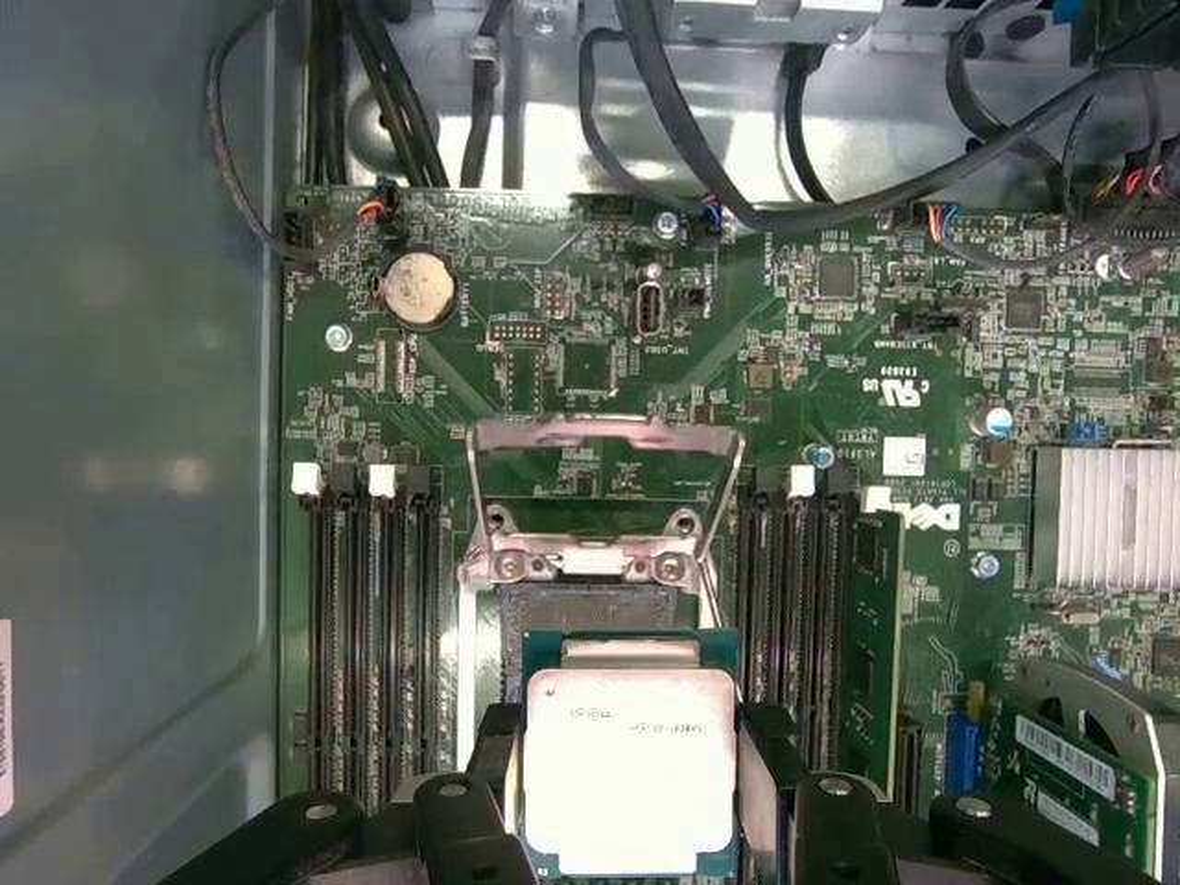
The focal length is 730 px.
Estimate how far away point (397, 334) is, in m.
0.216
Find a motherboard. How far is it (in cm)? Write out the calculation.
Location: (895, 382)
Edge pixels: (283, 497), (1115, 503)
Size in the image = √((1115 - 283)² + (503 - 497)²) = 832 px
Actual size ≈ 24.8 cm
Depth = focal length · actual size / size in the image = 730 · 24.8 / 832 = 21.8 cm
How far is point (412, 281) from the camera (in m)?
0.210
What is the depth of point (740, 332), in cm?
22.1
